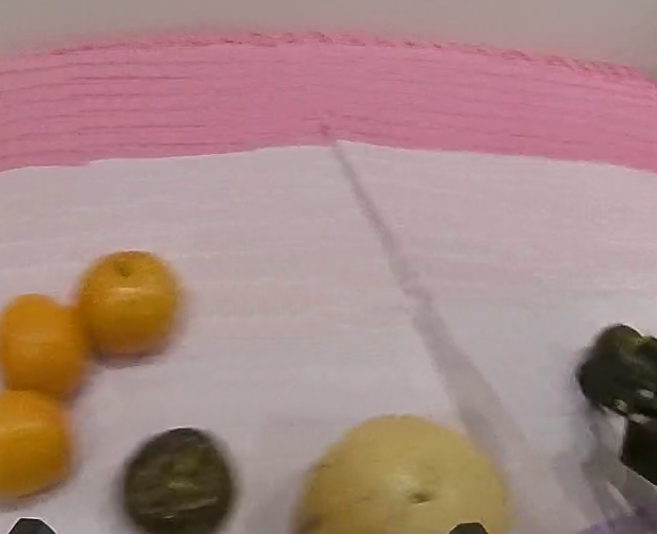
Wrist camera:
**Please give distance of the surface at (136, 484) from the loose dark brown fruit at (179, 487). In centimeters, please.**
1.4 cm.

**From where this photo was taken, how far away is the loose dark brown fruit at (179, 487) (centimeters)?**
16.3 cm.

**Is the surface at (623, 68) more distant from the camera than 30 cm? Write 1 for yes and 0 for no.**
1

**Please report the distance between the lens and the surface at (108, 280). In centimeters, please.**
20.1 cm.

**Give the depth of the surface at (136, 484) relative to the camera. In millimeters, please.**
163 mm.

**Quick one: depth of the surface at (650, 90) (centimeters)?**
55.1 cm.

